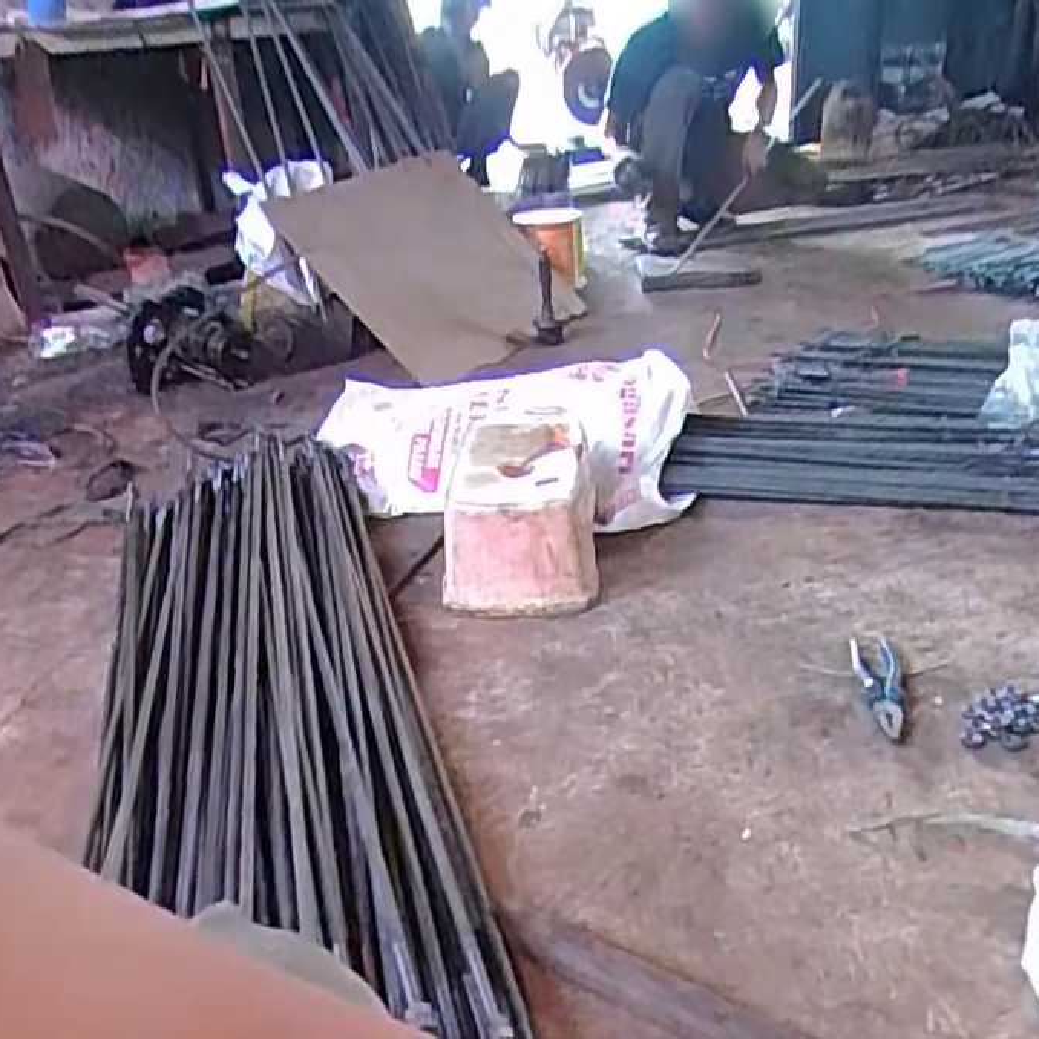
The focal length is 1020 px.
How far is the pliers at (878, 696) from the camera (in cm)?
112.5
